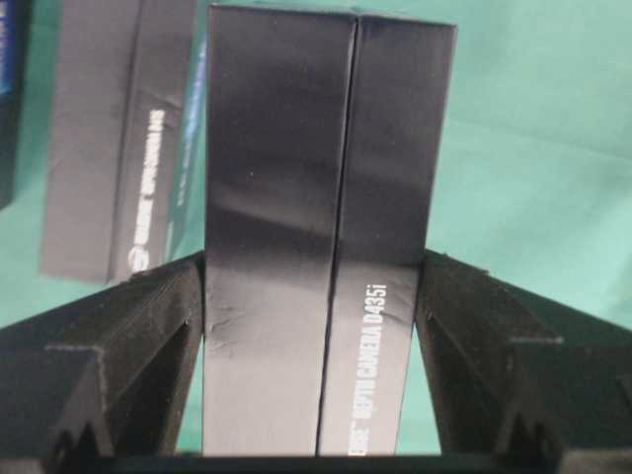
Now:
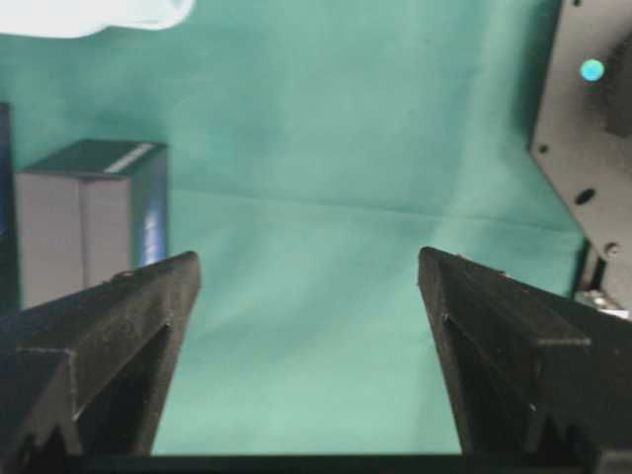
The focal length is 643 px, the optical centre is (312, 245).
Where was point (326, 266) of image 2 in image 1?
[522, 205]
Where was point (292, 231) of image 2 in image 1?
[494, 163]
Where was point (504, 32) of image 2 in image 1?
out of view
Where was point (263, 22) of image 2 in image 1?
out of view
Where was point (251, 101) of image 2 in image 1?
[479, 12]
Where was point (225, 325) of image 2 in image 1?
hidden
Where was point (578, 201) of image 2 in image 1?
out of view
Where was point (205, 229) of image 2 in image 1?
hidden
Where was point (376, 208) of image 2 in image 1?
[587, 147]
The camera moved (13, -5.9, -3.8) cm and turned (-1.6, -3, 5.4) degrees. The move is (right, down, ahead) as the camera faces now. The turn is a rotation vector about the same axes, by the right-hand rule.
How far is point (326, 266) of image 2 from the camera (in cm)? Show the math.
In image 1: (522, 205)
Lens distortion: small
With the camera's turn undone = (522, 205) rotated by (1.6, 3, -5.4) degrees = (555, 164)
Disparity in x = 555 − 326 = 229 px
Pixels from centre = 555 − 312 = 243 px
Depth = (focal length × move right − pixels from centre × move ahead) / disparity = (643 × 13 − 243 × (-3.8)) / 229 = (8359 − (-923.4)) / 229 = 9282.4 / 229 = 40.5 cm
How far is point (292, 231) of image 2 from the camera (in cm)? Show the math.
In image 1: (494, 163)
Lens distortion: small
With the camera's turn undone = (494, 163) rotated by (1.6, 3, -5.4) degrees = (522, 124)
Disparity in x = 522 − 292 = 230 px
Pixels from centre = 522 − 312 = 210 px
Depth = (focal length × move right − pixels from centre × move ahead) / disparity = (643 × 13 − 210 × (-3.8)) / 230 = (8359 − (-798)) / 230 = 9157 / 230 = 39.8 cm
